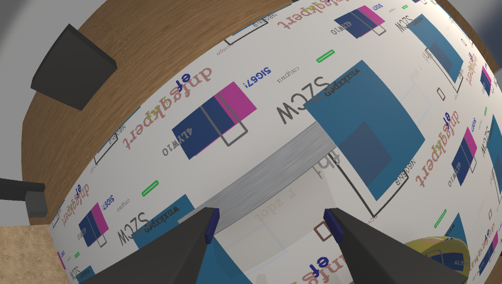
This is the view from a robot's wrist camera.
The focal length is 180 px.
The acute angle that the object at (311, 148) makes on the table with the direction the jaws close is 37 deg.
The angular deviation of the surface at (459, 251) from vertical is 9 deg.
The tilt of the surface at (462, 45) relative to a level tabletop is 0 deg.
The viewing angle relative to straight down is 14 deg.
